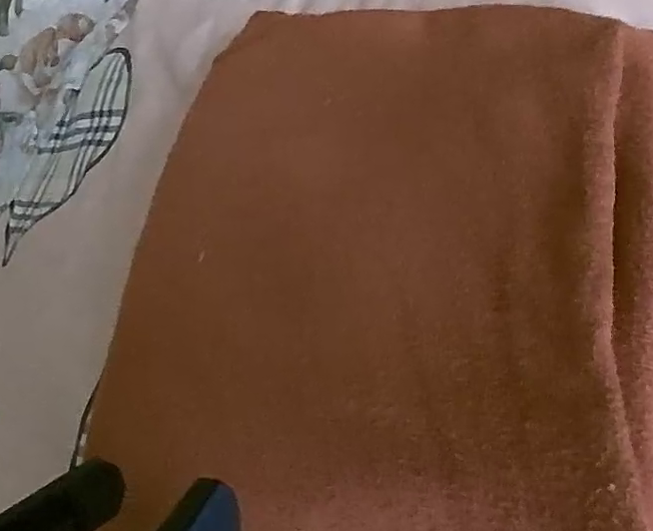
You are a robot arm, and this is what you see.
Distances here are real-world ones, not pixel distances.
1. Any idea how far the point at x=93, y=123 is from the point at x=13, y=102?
14.1 centimetres
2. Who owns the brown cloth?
The photo can't show who owns the cloth, so I can't tell.
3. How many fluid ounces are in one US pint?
16 fluid ounces
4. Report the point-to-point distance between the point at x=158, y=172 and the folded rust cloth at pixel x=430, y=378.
26.5 centimetres
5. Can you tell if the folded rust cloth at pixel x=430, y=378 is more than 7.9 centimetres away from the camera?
yep
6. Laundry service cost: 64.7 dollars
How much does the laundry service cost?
The laundry service costs 64.7 dollars.
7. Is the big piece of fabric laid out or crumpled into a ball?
Laid out mostly flat
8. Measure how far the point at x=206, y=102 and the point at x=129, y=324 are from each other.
12.0 centimetres
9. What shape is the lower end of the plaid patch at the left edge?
A tapering point
